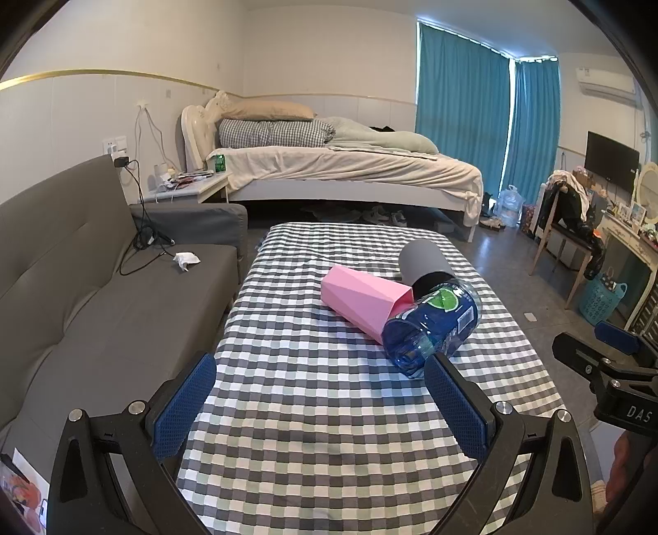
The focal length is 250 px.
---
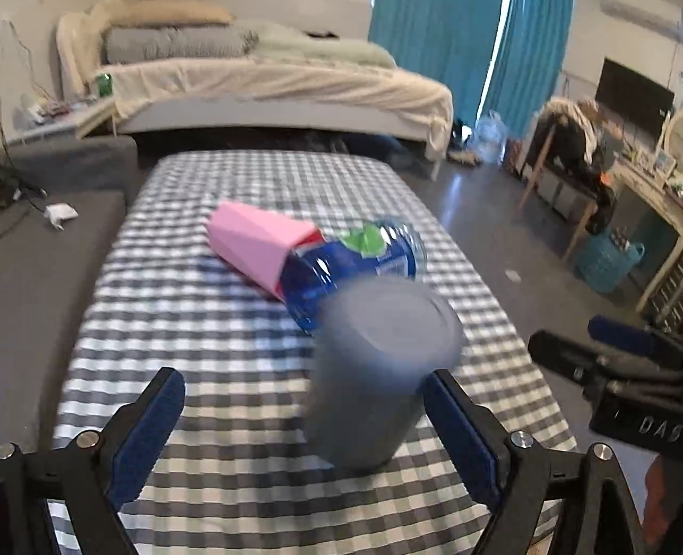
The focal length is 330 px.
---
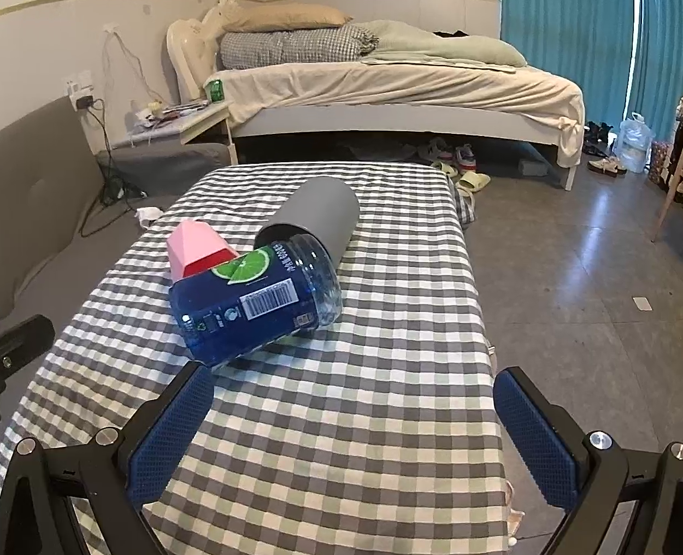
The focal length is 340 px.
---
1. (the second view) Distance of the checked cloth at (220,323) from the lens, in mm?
The checked cloth at (220,323) appears at a camera distance of 239 mm.
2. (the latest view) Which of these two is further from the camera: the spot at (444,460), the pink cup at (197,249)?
Of the pair the spot at (444,460) and the pink cup at (197,249), the one farther out is the pink cup at (197,249).
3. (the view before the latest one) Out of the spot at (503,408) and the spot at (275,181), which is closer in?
Of the spot at (503,408) and the spot at (275,181), nearest the camera position is the spot at (503,408).
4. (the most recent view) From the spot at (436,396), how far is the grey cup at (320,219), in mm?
A string stretched from the spot at (436,396) to the grey cup at (320,219) would measure 164 mm.
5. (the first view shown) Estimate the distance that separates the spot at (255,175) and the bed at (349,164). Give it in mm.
The direct distance between the spot at (255,175) and the bed at (349,164) works out to 624 mm.
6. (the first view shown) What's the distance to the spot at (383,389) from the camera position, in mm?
Along the camera's viewing axis, the spot at (383,389) is 218 mm out.
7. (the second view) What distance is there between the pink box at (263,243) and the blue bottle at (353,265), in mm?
Straight-line distance, the pink box at (263,243) to the blue bottle at (353,265): 71 mm.
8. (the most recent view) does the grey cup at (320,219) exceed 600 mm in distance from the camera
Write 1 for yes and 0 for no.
0
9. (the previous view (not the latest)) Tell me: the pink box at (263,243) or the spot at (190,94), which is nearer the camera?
Of the pink box at (263,243) and the spot at (190,94), the one in front from the camera's view is the pink box at (263,243).
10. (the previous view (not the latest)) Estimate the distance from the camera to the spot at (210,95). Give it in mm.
The spot at (210,95) appears at a camera distance of 1318 mm.
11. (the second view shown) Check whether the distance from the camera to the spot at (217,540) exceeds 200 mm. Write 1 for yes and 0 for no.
0
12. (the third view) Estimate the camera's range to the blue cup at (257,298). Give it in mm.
The camera is separated from the blue cup at (257,298) by 204 mm.
